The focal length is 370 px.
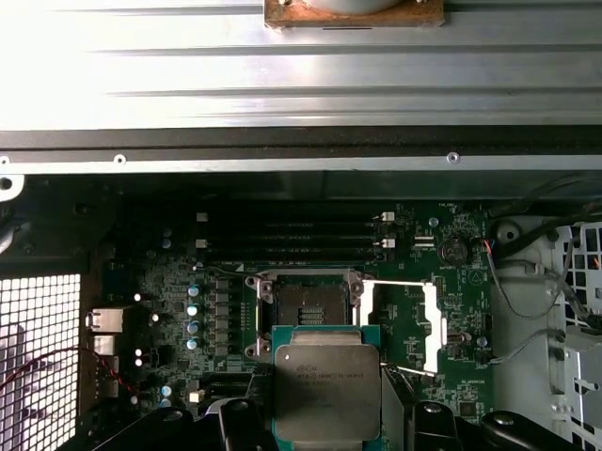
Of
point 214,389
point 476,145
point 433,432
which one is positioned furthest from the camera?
point 214,389

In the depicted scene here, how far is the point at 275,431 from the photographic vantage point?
0.472ft

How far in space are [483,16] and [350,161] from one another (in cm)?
27.8

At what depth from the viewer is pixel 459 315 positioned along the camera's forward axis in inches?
11.52

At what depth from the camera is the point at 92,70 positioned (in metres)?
0.33

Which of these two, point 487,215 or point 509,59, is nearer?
point 487,215

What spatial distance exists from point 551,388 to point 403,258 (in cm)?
16.3

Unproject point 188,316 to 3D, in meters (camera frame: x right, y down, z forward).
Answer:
(-0.090, 0.069, 0.296)

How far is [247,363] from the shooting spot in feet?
0.96

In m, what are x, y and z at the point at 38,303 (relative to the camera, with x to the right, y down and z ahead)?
(-0.160, 0.044, 0.224)

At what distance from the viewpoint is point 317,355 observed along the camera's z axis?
0.15 metres

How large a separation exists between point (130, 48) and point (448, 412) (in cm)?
36.4

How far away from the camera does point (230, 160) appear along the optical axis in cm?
15.3

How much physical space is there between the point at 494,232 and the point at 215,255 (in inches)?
9.14

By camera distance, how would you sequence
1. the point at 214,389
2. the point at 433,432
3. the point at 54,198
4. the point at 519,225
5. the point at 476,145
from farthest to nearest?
the point at 519,225 → the point at 214,389 → the point at 54,198 → the point at 476,145 → the point at 433,432

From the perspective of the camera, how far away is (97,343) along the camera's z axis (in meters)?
0.27

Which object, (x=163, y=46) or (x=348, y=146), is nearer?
(x=348, y=146)

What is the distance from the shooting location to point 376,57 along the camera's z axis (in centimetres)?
32.5

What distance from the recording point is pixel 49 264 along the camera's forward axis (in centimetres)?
22.7

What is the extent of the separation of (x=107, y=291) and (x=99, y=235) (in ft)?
0.20

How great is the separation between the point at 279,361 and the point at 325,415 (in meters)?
0.03

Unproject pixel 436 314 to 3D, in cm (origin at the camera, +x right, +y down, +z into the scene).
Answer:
(8.9, 5.5, 24.3)

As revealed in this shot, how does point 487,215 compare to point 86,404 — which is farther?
point 487,215
